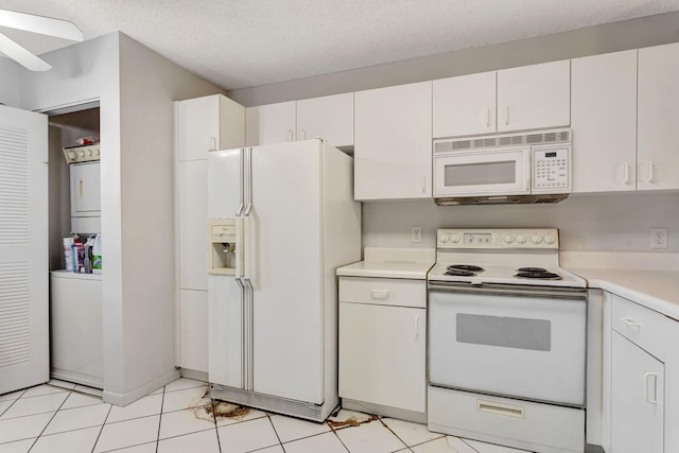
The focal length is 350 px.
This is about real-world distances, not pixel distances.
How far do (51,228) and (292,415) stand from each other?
2409 mm

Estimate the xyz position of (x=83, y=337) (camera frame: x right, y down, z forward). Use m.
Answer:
(-1.84, 0.80, 2.49)

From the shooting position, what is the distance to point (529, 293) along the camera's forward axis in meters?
1.78

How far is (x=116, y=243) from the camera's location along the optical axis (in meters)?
2.24

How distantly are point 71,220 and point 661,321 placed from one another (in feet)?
12.2

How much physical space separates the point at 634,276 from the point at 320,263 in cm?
167

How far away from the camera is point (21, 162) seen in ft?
8.10

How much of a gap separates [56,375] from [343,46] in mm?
3231

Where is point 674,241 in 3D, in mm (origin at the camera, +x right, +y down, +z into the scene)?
(2002, 89, 2072)

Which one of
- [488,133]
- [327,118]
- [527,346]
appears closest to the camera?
[527,346]

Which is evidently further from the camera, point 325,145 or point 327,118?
point 327,118

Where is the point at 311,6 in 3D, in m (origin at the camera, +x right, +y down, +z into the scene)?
(-0.16, -1.27, 2.00)

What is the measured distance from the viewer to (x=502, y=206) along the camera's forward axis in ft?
7.88

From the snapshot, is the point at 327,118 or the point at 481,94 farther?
the point at 327,118

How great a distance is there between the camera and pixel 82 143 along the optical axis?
2.72 m

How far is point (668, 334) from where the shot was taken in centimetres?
118

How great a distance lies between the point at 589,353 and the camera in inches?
67.5

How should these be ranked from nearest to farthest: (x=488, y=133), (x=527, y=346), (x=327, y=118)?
(x=527, y=346) → (x=488, y=133) → (x=327, y=118)

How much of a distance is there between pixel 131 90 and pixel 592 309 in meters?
3.01

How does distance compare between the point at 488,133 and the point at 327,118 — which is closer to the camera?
the point at 488,133

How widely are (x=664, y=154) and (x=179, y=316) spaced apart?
3.23 m

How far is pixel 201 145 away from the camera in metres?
2.56

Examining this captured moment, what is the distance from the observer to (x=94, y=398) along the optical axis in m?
2.33
